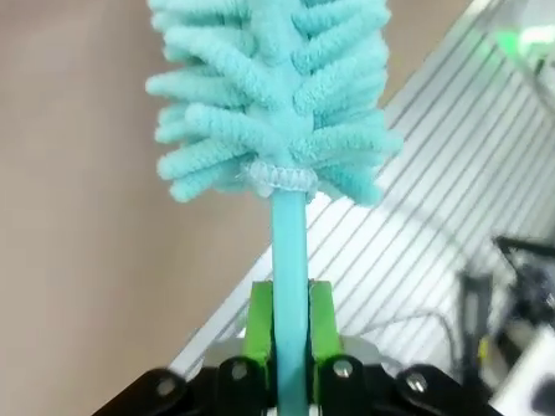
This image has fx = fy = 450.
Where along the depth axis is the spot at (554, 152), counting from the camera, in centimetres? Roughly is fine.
It's roughly 77 centimetres from the lens.

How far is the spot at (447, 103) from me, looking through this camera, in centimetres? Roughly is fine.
Its depth is about 68 centimetres.

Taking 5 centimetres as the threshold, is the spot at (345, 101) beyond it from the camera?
Yes.

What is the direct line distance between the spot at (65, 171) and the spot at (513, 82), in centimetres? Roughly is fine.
The distance is about 73 centimetres.

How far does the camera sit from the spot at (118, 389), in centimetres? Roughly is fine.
44 centimetres from the camera.

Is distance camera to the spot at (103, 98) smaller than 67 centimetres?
Yes.

